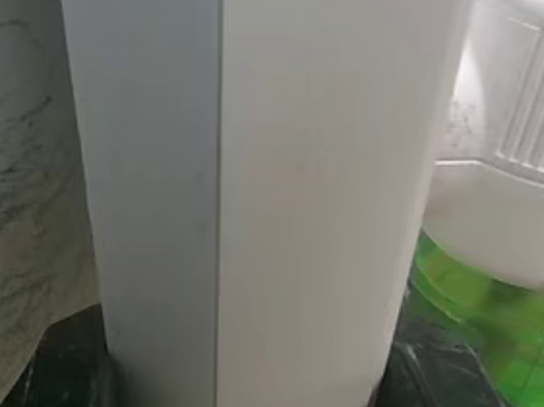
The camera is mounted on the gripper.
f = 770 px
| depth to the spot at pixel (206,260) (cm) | 7 |
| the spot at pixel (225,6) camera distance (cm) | 6 |
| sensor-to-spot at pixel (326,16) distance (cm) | 6 |
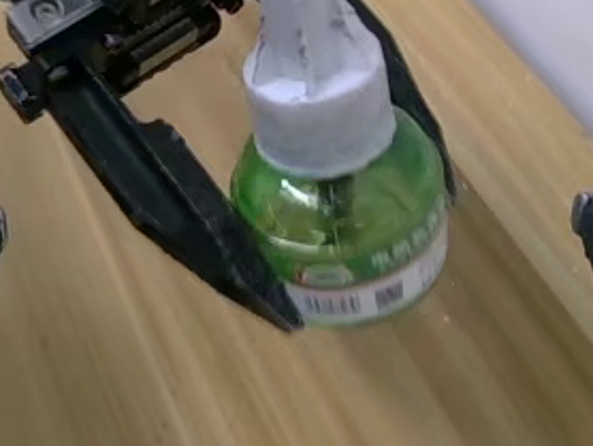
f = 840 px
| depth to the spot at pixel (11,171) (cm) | 32 |
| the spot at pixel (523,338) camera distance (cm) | 29 |
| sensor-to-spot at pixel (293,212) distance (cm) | 17 |
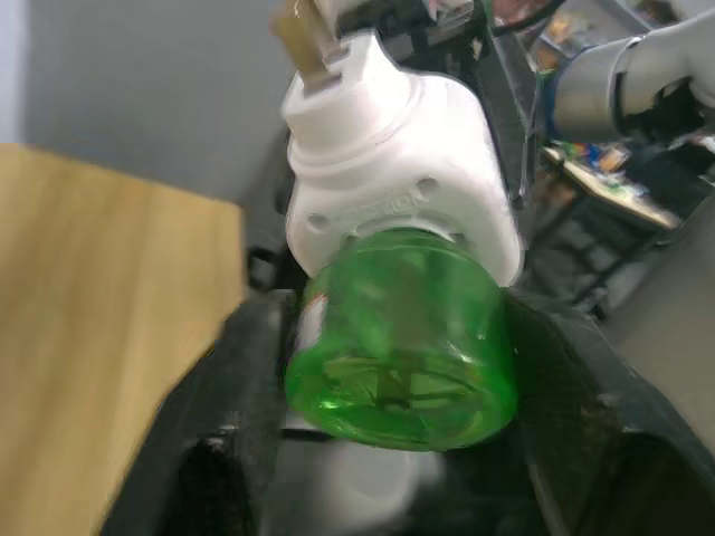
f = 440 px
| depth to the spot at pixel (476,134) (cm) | 10 |
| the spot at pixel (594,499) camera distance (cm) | 6 |
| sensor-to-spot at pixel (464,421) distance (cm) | 9 |
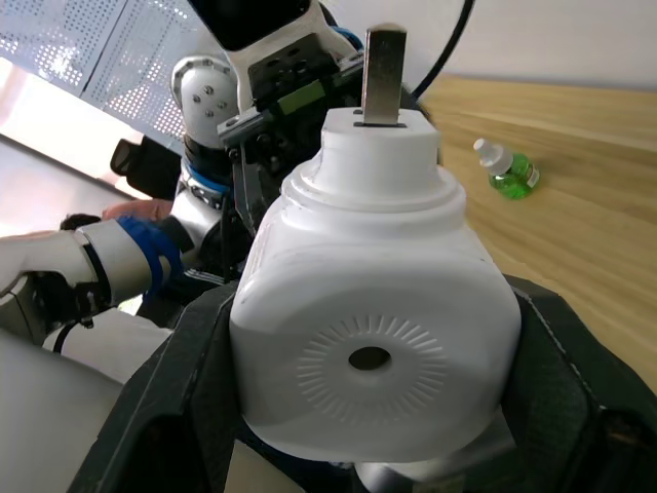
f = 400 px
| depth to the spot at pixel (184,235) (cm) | 33 |
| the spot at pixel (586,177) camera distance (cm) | 37 |
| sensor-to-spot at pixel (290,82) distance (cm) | 16 |
